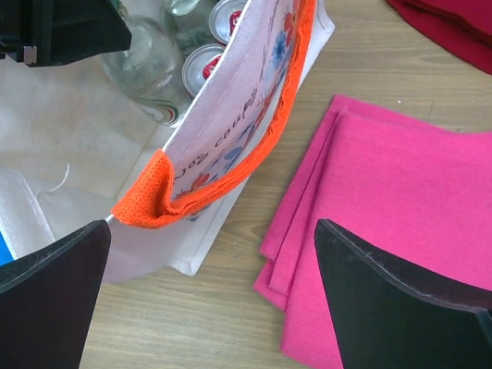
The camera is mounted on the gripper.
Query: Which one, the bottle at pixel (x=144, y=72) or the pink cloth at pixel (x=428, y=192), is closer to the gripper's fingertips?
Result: the bottle
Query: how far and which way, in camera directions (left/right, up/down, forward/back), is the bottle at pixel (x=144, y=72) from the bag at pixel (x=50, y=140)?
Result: right: 8.5 cm; up: 5.4 cm; back: 1.4 cm
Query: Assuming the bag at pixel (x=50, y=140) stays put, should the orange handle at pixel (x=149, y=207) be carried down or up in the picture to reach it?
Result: up
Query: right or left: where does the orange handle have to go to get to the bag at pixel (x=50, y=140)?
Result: left
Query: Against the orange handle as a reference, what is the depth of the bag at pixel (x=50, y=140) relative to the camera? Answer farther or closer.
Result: farther
